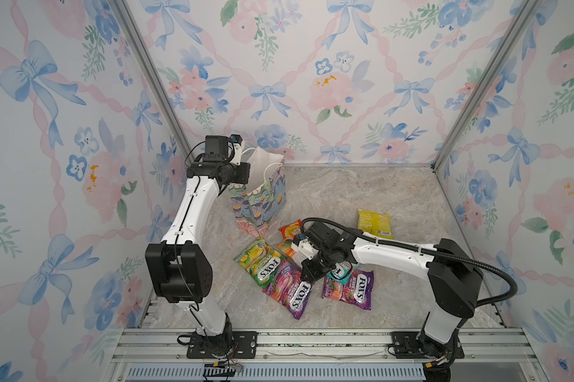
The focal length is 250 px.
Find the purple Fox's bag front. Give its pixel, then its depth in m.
(358, 289), 0.832 m
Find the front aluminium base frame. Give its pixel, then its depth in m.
(283, 354), 0.746 m
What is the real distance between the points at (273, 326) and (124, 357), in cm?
43.5
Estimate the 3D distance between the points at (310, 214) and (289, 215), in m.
0.09
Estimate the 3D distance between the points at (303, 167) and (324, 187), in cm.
15.4
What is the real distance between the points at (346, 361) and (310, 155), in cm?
83.6
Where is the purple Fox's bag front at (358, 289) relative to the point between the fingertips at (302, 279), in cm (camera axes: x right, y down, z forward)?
18.4, 3.9, 1.7
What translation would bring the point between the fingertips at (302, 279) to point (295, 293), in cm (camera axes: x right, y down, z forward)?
-2.0, 4.0, -1.2
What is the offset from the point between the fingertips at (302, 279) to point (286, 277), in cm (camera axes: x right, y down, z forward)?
-5.0, -0.5, 0.7
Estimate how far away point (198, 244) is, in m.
0.48
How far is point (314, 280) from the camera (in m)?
0.72
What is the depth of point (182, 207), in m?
0.52
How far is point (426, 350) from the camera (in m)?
0.68
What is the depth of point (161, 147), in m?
1.01
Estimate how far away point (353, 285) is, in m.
0.84
